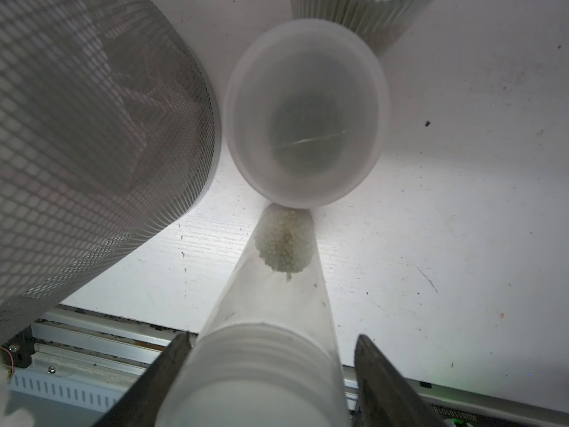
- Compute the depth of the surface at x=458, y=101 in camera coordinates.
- around 20.3 centimeters
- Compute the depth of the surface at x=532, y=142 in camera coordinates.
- around 20.8 centimeters
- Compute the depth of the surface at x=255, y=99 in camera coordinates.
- around 9.5 centimeters
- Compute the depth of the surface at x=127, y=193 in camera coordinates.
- around 11.1 centimeters
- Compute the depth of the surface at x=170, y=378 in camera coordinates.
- around 7.4 centimeters
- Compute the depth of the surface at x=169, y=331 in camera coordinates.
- around 27.4 centimeters
